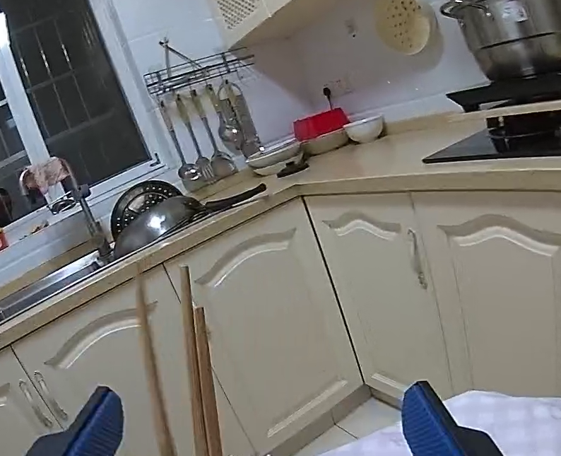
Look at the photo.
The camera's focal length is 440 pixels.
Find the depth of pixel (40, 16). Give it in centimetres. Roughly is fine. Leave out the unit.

140

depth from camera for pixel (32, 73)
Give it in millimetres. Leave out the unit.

1407

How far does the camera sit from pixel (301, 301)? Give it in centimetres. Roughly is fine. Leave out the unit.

124

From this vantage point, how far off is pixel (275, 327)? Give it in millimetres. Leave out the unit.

1196

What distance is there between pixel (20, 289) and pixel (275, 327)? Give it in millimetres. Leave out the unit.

896

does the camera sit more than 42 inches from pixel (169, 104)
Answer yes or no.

Yes

